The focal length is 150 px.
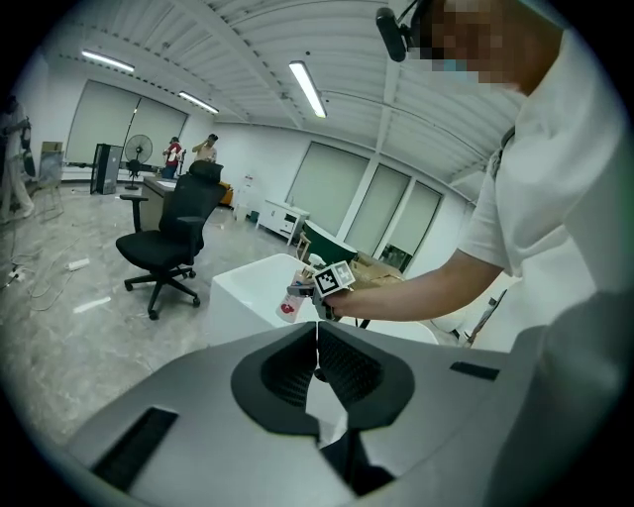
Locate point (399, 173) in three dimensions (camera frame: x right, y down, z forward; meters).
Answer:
(1.871, -1.803, 2.921)

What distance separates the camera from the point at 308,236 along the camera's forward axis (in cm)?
294.5

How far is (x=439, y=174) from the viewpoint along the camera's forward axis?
8.117 feet

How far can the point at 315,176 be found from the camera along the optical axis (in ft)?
11.272

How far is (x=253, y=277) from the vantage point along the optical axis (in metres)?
0.816

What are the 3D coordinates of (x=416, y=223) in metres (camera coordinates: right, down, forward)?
(2.254, -0.675, 3.010)

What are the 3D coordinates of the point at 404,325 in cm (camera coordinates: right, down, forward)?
(65.4, 54.4, 96.5)

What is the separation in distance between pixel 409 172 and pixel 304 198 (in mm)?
2555

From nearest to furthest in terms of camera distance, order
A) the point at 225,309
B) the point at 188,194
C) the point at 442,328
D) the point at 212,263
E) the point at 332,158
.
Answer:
the point at 225,309 < the point at 188,194 < the point at 212,263 < the point at 442,328 < the point at 332,158

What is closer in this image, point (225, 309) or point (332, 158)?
point (225, 309)

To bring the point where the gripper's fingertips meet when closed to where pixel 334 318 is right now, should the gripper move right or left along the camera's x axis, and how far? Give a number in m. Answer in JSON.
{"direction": "right", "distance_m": 0.041}

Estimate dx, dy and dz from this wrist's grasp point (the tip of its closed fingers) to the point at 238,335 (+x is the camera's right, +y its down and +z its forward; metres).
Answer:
(-0.424, 0.381, 0.566)

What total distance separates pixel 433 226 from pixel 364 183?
1859 millimetres

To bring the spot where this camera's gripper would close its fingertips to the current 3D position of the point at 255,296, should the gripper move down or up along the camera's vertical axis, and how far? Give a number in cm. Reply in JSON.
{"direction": "down", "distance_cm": 16.1}

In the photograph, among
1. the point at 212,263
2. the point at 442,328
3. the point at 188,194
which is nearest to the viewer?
the point at 188,194

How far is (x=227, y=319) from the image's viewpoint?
26.62 inches

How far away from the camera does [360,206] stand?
10.756 feet

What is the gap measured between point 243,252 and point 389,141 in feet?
11.525

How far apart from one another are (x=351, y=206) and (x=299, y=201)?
50.94 inches

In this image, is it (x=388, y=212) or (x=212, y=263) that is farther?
(x=388, y=212)

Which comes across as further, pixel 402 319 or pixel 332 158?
pixel 332 158

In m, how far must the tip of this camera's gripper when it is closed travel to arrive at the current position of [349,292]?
0.279

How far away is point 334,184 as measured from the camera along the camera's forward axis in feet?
11.020

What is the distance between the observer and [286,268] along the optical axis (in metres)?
1.093

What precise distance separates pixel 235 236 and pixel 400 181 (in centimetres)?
369.3

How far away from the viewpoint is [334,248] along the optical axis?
281.4 centimetres

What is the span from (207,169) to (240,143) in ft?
13.052
